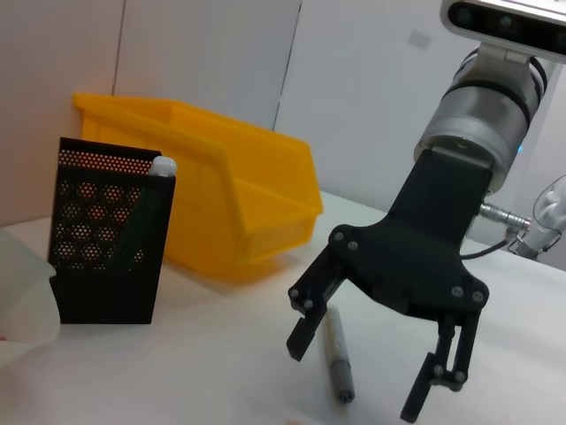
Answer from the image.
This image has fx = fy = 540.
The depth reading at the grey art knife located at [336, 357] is 14.7 inches.
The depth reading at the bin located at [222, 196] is 17.3 inches.
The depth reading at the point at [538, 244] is 77.9 inches.
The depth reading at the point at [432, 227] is 11.9 inches.
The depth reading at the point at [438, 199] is 12.1 inches.
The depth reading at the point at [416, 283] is 11.3 inches.
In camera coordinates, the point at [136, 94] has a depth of 23.2 inches.
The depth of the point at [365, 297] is 20.3 inches.
